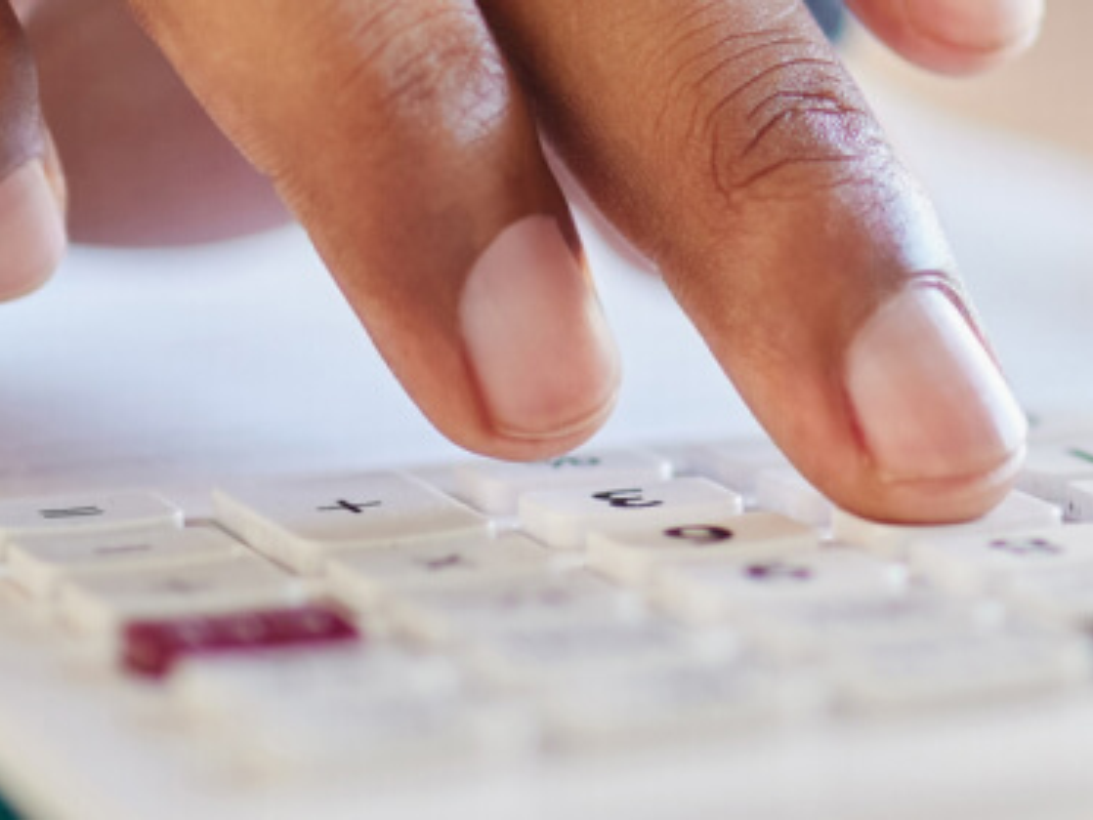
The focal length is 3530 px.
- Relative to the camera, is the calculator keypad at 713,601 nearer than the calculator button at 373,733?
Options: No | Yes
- No
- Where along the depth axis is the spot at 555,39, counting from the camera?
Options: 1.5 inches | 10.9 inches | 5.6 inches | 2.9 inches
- 10.9 inches
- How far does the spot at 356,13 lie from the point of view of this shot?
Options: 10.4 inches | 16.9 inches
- 10.4 inches
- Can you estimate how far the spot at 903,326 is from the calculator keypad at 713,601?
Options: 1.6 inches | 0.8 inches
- 1.6 inches
